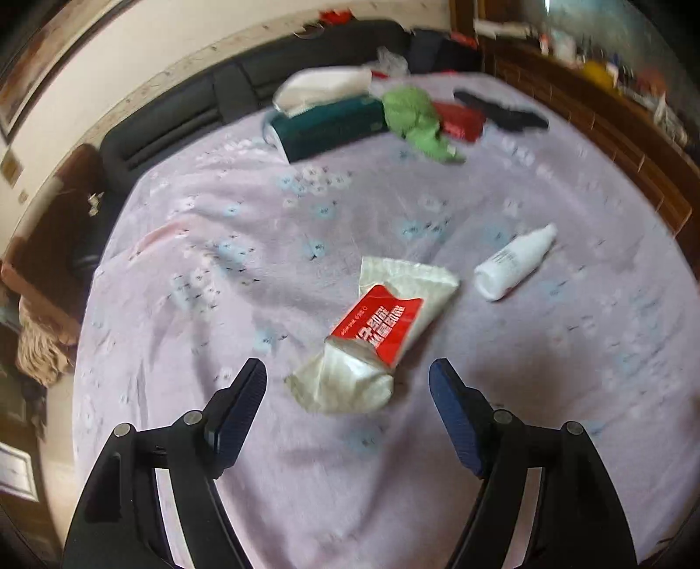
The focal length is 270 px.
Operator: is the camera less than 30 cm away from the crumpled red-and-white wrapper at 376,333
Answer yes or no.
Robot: Yes
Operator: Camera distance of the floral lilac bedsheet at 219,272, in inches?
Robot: Around 9.3 in.
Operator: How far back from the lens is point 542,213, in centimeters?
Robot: I'd estimate 21.2 cm.
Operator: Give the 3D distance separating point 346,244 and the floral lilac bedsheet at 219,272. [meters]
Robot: roughly 0.123 m
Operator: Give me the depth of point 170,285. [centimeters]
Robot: 24.2 cm.
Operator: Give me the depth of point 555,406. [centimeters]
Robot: About 13.3 cm from the camera.
